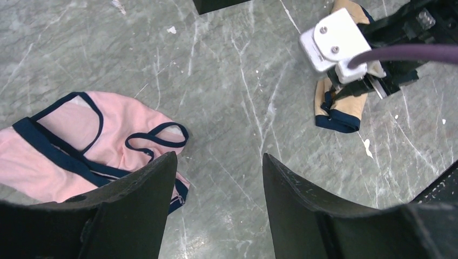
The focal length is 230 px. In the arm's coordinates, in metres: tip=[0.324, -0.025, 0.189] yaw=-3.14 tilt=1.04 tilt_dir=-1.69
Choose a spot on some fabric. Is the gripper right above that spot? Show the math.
Fabric: pixel (98, 135)
Spot straight below the gripper: (197, 160)
Error right in the image ~ -0.125 m
Error up in the image ~ 0.029 m
Image right, in the arm's axes = (cos(yaw), sin(yaw)) = (cos(-3.14), sin(-3.14)) = (-1.000, -0.002)
Image up, in the arm's axes = (-sin(yaw), cos(yaw)) = (0.002, -1.000)
Move = error right * image right + error up * image up = -0.125 * (-1.000, -0.002) + 0.029 * (0.002, -1.000) = (0.125, -0.029) m
Target = tip + move = (0.324, -0.025) + (0.125, -0.029) = (0.449, -0.054) m
Distance to move = sqrt(0.125**2 + (-0.029)**2) = 0.128 m
Lined up (within 0.02 m)? 0.128 >= 0.02, so no
